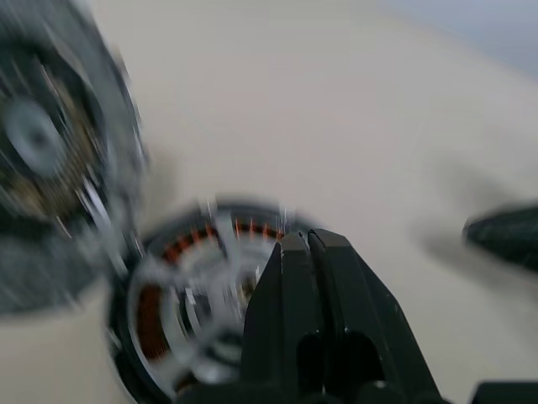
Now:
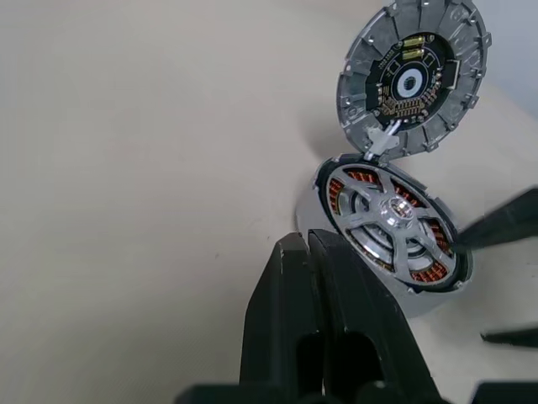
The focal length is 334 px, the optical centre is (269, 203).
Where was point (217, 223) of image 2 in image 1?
out of view
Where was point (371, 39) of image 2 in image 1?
moved
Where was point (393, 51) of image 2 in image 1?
moved
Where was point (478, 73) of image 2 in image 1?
moved
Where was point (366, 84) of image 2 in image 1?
moved
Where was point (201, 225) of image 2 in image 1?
out of view
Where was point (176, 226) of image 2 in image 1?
out of view
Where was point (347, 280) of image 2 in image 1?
on the gripper
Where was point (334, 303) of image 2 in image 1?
on the gripper
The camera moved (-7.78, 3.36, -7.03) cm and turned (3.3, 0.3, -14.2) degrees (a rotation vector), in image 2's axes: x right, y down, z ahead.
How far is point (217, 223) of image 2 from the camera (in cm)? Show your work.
Same point in image 1: out of view, so can't triangulate
Depth by eye ≈ 15.5 cm
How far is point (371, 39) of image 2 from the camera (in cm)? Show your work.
Same point in image 1: it moved, so can't triangulate
Depth by eye ≈ 16.8 cm
